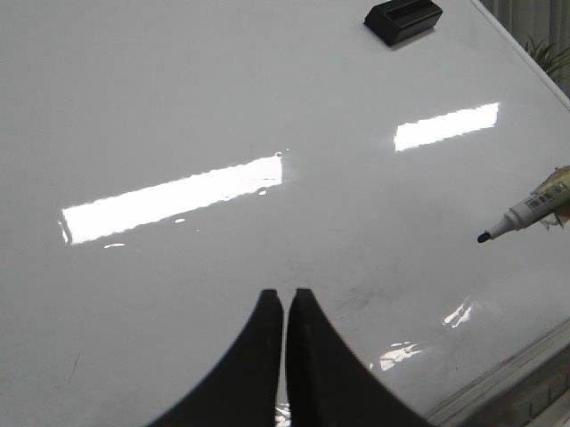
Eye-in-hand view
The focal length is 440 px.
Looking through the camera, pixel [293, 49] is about 48.6 centimeters away.
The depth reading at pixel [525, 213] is 26.3 centimeters.
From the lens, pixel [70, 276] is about 29.2 centimeters away.
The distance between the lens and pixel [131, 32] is 41.6 centimeters.
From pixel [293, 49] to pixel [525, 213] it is 31.2 centimeters.
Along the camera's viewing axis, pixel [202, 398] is 6.7 centimeters out.
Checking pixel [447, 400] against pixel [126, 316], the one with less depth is pixel [126, 316].
